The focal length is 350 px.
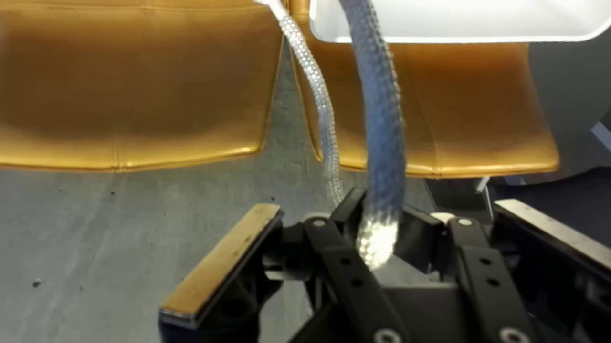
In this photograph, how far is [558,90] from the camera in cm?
108.5

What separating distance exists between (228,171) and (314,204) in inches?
5.68

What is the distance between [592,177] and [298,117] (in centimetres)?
115.5

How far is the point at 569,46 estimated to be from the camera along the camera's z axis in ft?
3.234

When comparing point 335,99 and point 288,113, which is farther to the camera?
point 288,113

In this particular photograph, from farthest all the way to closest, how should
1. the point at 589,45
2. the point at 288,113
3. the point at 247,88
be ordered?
the point at 589,45 → the point at 288,113 → the point at 247,88

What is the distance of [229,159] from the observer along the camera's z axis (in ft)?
1.367

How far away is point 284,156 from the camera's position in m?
0.591

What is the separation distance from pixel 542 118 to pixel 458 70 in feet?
0.468

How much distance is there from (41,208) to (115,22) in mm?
286

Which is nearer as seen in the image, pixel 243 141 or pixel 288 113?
pixel 243 141

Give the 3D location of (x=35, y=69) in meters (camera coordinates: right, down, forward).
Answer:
(-0.351, -0.134, 0.457)

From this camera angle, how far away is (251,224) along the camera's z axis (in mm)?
126

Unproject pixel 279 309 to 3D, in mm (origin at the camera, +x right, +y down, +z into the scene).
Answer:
(-32, 170, 430)

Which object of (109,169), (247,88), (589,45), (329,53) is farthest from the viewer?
(589,45)

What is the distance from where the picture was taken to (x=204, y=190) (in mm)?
522

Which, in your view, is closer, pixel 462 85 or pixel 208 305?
pixel 208 305

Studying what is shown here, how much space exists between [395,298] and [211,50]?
48.8cm

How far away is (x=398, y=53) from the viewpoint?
1.883 feet

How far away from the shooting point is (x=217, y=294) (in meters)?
0.091

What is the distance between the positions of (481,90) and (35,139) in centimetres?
61.3

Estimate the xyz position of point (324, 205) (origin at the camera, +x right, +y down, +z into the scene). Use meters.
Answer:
(0.029, 0.052, 0.535)

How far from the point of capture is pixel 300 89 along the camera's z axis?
1.730 ft
